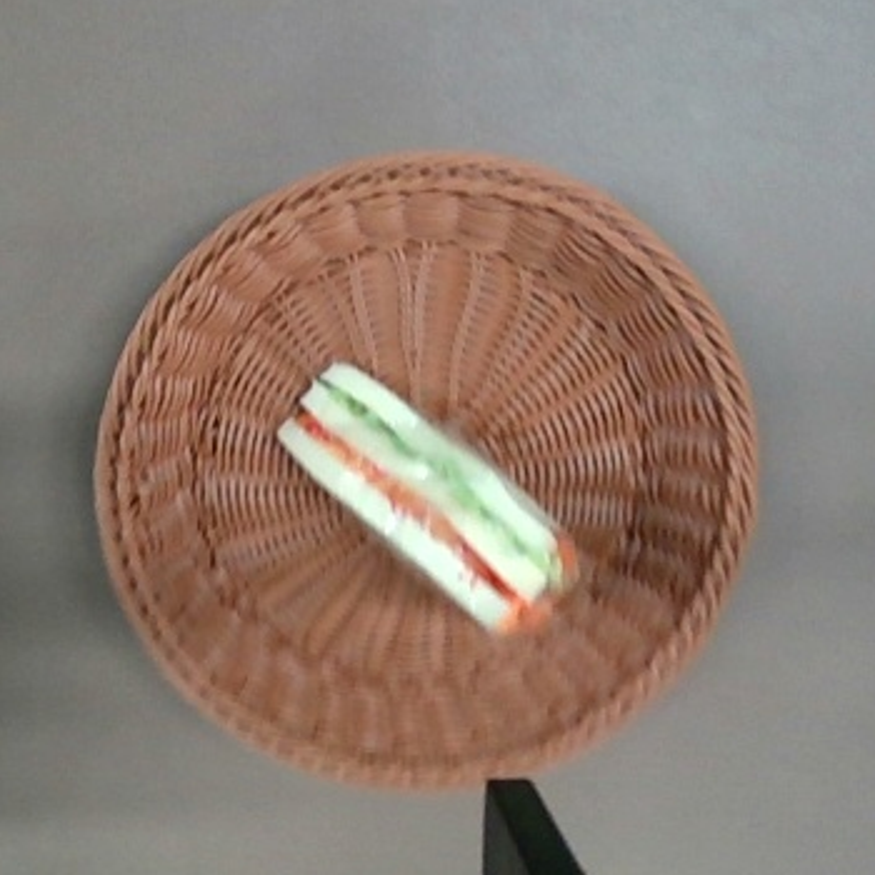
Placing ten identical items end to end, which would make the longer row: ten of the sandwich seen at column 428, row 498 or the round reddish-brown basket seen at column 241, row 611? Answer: The round reddish-brown basket.
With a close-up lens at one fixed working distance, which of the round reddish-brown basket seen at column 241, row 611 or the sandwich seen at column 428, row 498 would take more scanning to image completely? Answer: The round reddish-brown basket.
